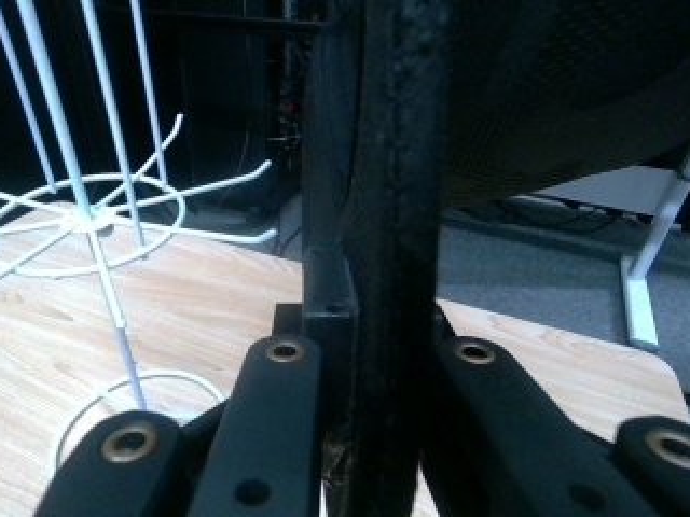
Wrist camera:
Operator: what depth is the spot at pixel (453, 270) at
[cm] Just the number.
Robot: 168.2
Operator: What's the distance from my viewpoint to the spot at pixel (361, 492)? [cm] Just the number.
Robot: 6.9
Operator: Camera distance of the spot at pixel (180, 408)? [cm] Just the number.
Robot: 38.3
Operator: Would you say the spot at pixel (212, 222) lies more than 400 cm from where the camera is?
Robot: no
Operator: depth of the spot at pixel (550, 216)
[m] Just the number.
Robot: 2.074
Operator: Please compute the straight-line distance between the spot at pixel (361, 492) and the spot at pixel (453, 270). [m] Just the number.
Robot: 1.656
